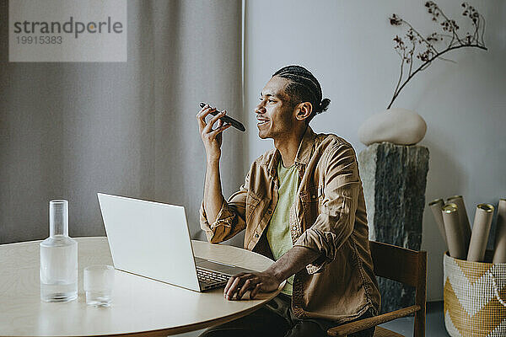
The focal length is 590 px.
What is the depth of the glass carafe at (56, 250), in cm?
129.5
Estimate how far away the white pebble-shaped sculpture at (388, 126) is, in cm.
305.5
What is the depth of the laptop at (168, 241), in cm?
142.7
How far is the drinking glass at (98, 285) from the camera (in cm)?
126.6
